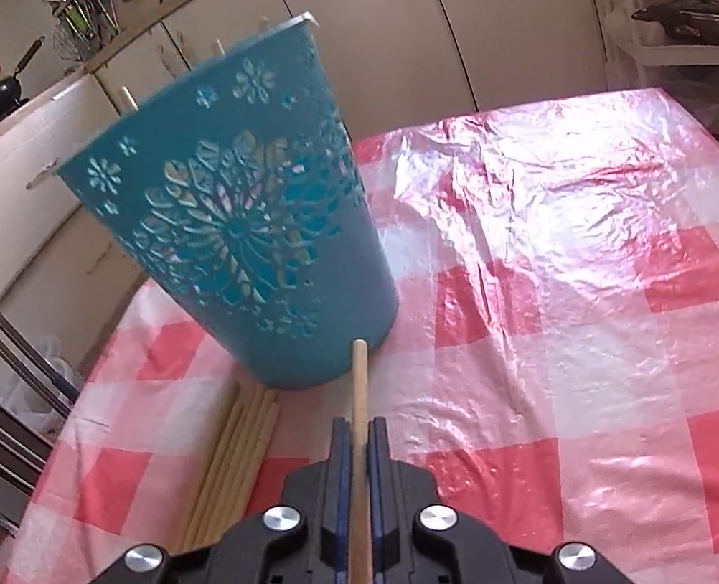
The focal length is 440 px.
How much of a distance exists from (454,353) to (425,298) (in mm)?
45

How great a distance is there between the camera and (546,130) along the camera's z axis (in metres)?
0.327

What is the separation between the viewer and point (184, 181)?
14.2 centimetres

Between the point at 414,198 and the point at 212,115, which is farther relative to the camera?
the point at 414,198

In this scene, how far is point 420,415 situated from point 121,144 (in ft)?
0.528

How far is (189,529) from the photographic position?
7.07 inches

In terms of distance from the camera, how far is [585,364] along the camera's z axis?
0.560 ft

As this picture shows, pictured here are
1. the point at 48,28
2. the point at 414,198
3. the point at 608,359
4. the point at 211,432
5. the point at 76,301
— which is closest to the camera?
the point at 608,359

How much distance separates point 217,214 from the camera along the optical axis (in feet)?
0.501

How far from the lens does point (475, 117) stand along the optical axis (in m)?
0.387

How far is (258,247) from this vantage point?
167 mm

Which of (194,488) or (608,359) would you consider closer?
(608,359)

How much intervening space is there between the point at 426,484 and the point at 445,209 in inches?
9.21

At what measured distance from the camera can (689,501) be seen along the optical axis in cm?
10.8

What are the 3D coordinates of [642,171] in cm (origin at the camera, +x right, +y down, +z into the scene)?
(18.9, -8.5, 24.5)

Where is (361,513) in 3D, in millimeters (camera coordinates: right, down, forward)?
(0, 59, 108)

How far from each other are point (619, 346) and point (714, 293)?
0.204 ft

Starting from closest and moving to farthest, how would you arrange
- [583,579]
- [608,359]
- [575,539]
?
[583,579] → [575,539] → [608,359]

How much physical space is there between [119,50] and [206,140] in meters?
1.397

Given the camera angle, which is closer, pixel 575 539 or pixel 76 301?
pixel 575 539

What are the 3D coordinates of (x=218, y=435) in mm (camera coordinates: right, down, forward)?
(-77, 77, 224)

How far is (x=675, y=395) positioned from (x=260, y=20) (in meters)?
1.217

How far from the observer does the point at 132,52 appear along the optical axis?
3.599ft
